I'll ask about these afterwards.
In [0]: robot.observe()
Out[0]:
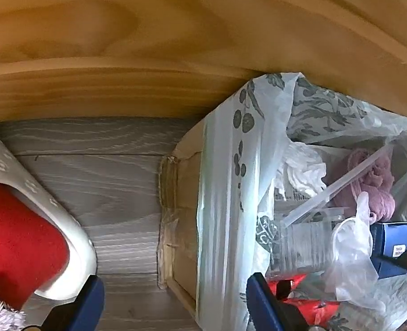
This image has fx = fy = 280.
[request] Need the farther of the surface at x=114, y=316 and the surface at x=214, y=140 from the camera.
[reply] the surface at x=114, y=316
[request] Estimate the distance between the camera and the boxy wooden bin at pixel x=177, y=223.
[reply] around 10.3 inches
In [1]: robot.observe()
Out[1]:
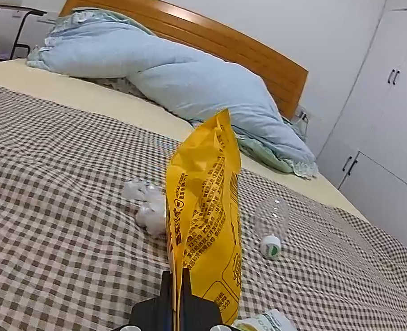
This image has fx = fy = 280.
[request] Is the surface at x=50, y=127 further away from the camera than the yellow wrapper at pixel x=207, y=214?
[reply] yep
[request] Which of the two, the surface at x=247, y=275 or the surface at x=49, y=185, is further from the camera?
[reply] the surface at x=247, y=275
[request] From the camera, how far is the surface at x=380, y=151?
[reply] around 59.3 inches
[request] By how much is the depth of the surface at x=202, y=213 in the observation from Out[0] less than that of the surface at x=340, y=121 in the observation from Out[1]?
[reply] 71.9 inches
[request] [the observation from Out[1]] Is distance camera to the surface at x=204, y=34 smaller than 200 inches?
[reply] yep
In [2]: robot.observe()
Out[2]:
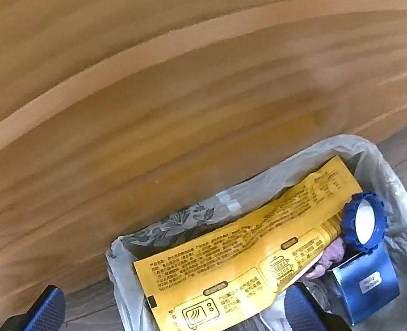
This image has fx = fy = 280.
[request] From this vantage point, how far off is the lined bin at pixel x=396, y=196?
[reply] around 8.1 inches
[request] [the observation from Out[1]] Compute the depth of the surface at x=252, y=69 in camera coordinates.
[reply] around 69.7 inches
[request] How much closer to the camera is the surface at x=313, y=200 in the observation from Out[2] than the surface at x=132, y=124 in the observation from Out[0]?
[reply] 3.7 inches
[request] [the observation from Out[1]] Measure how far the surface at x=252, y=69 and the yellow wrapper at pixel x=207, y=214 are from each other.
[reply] around 71.3 inches
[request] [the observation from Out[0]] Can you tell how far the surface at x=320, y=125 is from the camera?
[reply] around 8.2 inches
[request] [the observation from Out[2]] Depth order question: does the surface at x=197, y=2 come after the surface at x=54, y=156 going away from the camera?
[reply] nope
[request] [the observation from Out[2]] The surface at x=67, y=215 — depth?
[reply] around 5.5 inches
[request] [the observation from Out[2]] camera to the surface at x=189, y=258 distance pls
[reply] around 7.8 inches
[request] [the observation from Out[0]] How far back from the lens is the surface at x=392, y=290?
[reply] around 8.8 inches
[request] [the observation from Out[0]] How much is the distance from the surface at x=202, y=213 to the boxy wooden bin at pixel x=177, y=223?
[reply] around 3.1 inches
